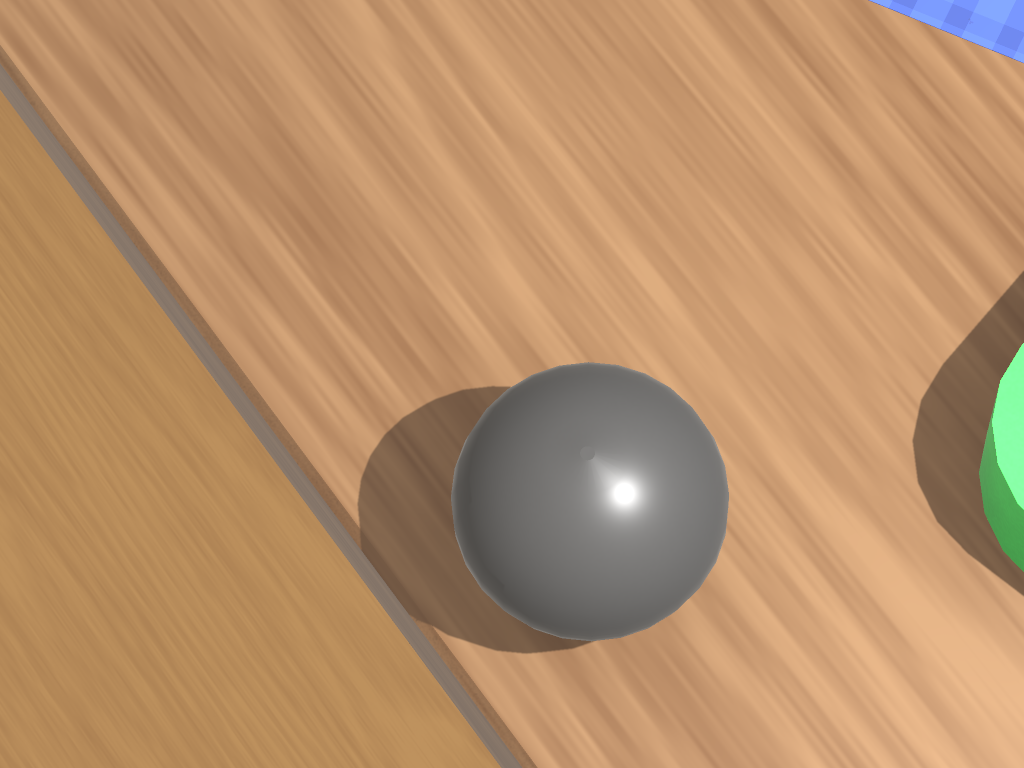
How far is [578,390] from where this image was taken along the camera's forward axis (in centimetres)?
60.4

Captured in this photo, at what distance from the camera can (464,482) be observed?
1.998ft

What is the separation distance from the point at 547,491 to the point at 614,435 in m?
0.015

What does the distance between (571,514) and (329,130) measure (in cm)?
11.9

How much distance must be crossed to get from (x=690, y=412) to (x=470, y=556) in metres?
0.047

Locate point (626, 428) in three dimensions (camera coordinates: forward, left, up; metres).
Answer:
(0.599, -0.020, -0.008)

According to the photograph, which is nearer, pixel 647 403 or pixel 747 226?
pixel 647 403

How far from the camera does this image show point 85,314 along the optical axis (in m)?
1.388

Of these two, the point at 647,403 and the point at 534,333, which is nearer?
the point at 647,403

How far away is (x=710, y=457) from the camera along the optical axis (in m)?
0.609

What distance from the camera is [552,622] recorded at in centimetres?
60.7

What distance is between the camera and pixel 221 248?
66.8 centimetres

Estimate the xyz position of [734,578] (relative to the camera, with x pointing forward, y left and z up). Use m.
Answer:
(0.639, -0.042, -0.036)

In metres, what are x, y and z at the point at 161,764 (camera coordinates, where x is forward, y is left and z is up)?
(1.317, 0.135, -0.146)

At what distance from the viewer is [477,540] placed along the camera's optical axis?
0.606 m

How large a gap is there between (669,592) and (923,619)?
5.7 centimetres

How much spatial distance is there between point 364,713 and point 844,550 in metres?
0.698

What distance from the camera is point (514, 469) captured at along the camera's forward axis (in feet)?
1.965

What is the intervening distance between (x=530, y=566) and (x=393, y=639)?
738mm

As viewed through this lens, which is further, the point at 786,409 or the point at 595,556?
the point at 786,409

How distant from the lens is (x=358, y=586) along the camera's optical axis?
134.1 centimetres
